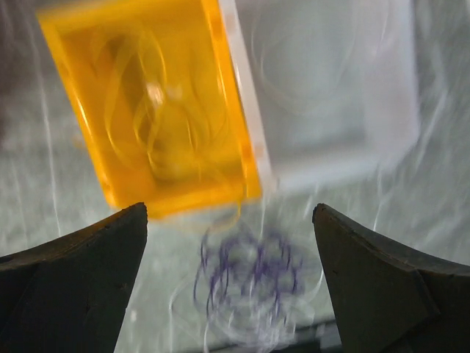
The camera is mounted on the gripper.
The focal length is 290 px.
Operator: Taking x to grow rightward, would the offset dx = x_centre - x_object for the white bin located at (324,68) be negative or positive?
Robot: negative
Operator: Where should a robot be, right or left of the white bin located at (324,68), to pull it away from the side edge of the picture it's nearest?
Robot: left
